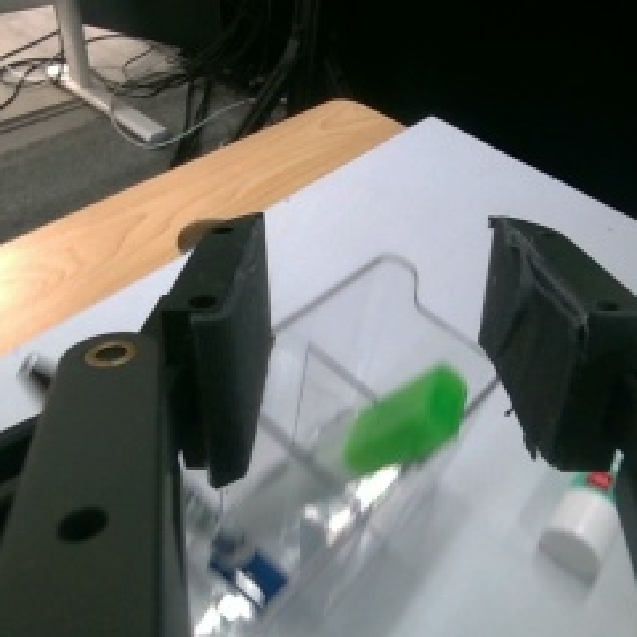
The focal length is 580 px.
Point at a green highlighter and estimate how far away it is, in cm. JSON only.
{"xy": [399, 431], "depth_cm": 16.0}
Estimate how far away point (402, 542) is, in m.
0.246
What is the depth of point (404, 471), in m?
0.161
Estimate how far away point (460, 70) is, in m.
1.183
